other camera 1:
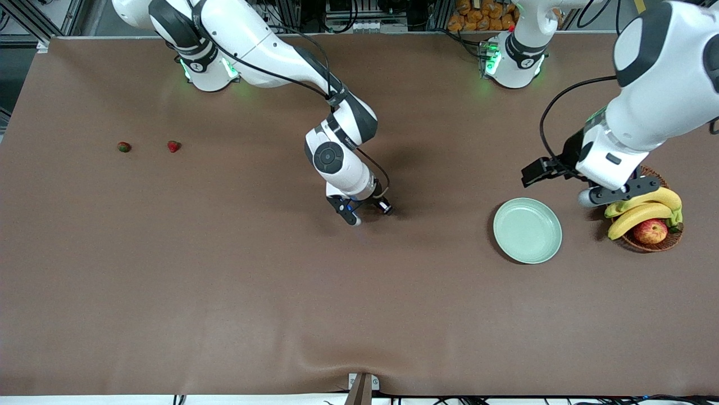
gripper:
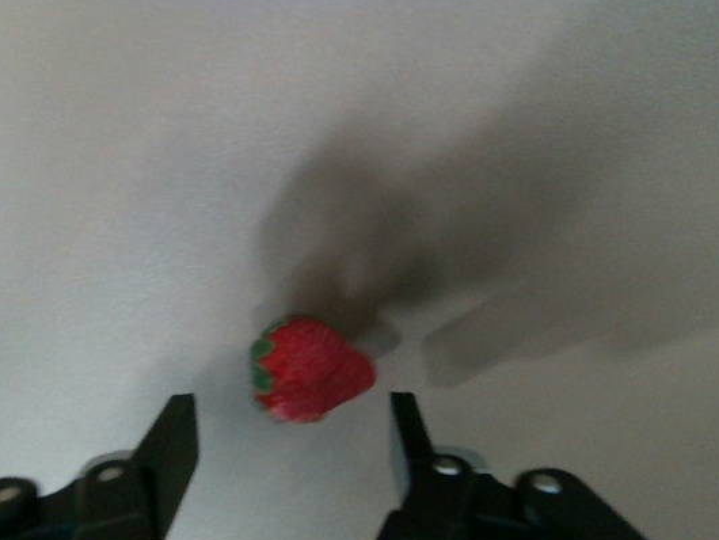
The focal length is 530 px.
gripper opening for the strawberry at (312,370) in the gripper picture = 1.3 in
